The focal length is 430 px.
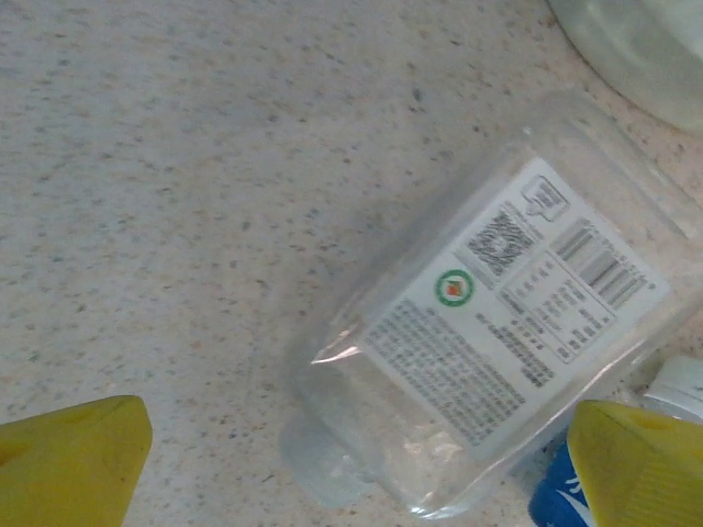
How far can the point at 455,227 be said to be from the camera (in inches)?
5.40

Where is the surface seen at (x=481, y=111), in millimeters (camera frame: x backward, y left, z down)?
(-182, -56, -65)

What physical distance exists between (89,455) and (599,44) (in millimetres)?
219

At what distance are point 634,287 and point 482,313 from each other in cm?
4.9

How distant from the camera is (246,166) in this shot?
0.193m

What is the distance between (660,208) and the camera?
0.465 feet

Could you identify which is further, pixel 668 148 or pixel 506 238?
pixel 668 148

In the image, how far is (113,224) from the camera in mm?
200

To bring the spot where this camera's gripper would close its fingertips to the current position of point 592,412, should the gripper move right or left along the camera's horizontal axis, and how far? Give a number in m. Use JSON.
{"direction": "right", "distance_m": 0.047}

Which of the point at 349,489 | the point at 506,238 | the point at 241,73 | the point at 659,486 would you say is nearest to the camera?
the point at 659,486

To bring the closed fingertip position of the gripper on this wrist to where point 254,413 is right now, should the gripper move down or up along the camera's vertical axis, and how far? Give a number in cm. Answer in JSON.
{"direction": "down", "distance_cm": 3.7}

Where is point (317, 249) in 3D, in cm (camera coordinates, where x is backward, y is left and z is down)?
(-19.2, 1.5, -0.6)

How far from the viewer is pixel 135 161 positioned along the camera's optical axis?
197 mm

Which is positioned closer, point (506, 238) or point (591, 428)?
point (591, 428)

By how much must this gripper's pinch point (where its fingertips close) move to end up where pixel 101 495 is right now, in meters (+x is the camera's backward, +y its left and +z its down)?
(0.015, 0.047, 0.009)

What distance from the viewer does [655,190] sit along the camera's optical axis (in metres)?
0.143

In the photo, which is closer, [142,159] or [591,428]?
[591,428]

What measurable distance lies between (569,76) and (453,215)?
0.096m

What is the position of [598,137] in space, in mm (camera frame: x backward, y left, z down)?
(-139, -81, -41)

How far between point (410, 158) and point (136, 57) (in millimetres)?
132

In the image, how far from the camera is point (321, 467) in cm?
15.5

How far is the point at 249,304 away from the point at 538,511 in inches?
5.80

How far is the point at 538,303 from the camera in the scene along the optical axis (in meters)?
0.138

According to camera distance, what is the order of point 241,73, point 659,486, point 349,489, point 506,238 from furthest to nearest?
point 241,73 → point 349,489 → point 506,238 → point 659,486

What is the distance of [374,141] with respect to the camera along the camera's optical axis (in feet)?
0.613

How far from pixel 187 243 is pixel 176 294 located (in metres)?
0.025

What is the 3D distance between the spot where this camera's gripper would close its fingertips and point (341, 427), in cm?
6.3
